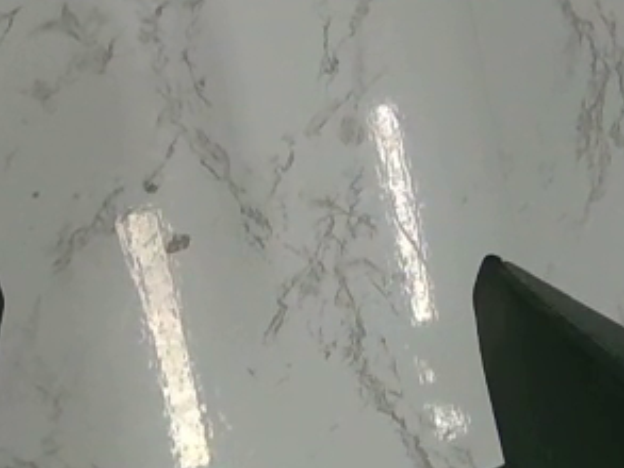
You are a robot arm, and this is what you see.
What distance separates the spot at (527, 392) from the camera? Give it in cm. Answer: 12.7 cm.
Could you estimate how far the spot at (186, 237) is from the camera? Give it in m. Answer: 0.330 m.
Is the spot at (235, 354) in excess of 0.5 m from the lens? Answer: No.
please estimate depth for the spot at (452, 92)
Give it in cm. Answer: 39.3 cm.
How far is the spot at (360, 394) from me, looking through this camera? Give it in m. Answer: 0.370 m.
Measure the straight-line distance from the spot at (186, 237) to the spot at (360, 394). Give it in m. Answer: 0.106 m.
